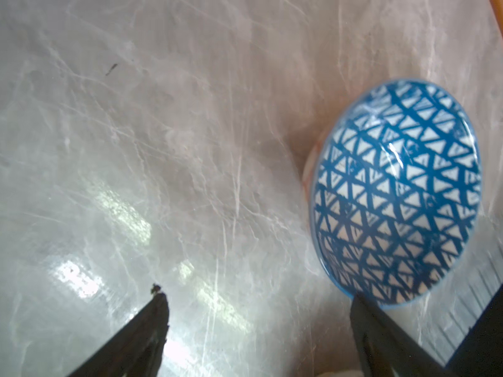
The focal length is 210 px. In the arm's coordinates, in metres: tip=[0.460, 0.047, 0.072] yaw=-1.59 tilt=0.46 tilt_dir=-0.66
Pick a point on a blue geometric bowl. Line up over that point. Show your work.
Blue geometric bowl: pixel (395, 197)
Spot straight below the gripper: (235, 252)
Offset right in the image ~ 0.122 m
Offset up in the image ~ 0.035 m
Image right, in the arm's axes = (cos(yaw), sin(yaw)) = (cos(-1.59), sin(-1.59)) = (-0.019, -1.000)
Image up, in the arm's axes = (-sin(yaw), cos(yaw)) = (1.000, -0.019)
Move = offset right * image right + offset up * image up = 0.122 * (-0.019, -1.000) + 0.035 * (1.000, -0.019) = (0.033, -0.123) m
Target = tip + move = (0.460, 0.047) + (0.033, -0.123) = (0.493, -0.076) m
Length of the move = sqrt(0.033**2 + (-0.123)**2) = 0.127 m
Already lined up (within 0.02 m)? 0.127 >= 0.02, so no
